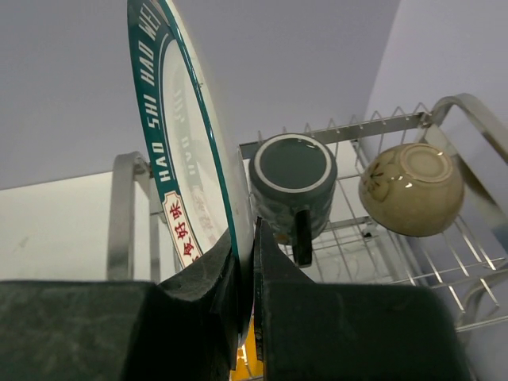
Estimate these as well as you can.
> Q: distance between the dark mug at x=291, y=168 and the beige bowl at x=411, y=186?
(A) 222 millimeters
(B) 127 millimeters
B
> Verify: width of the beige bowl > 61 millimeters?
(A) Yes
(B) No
A
